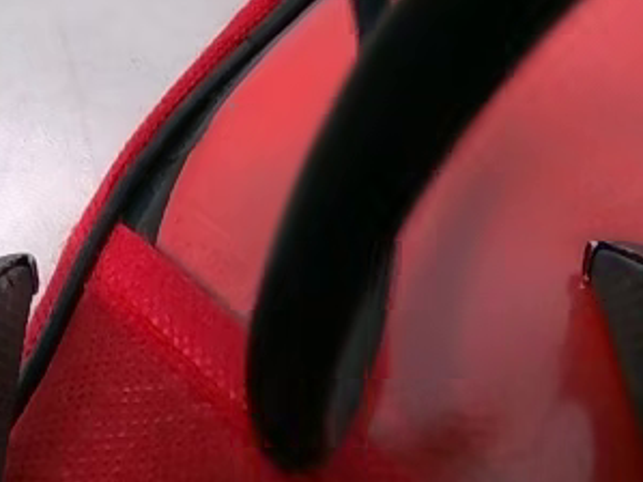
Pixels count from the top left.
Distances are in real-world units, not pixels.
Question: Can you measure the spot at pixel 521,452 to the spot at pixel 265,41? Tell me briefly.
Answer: Estimated: 6.3 centimeters.

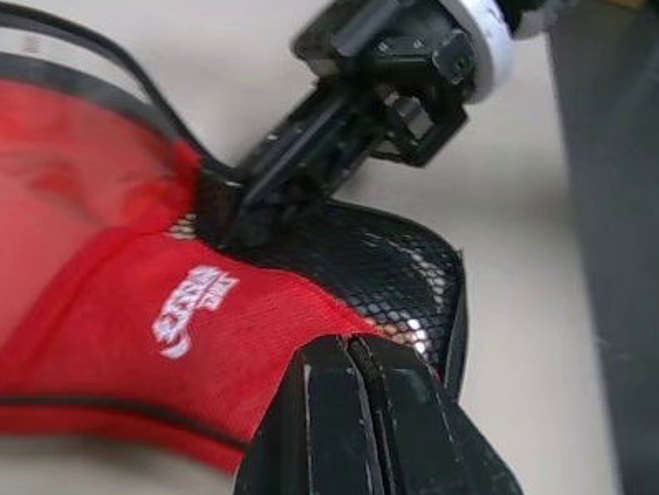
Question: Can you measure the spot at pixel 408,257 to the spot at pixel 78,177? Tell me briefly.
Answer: Estimated: 12.2 centimeters.

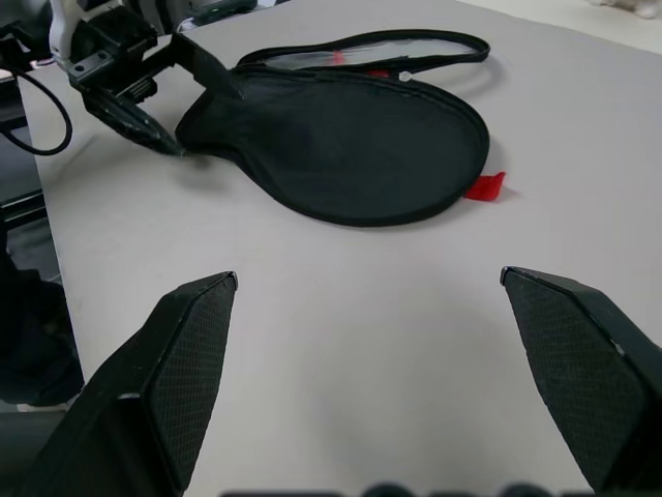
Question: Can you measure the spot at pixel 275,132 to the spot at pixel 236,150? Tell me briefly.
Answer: Estimated: 3.8 centimeters.

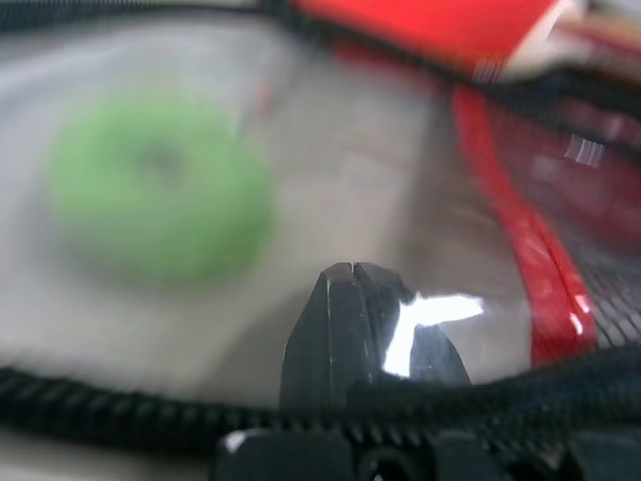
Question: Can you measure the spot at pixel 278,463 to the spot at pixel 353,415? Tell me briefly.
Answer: Estimated: 2.8 centimeters.

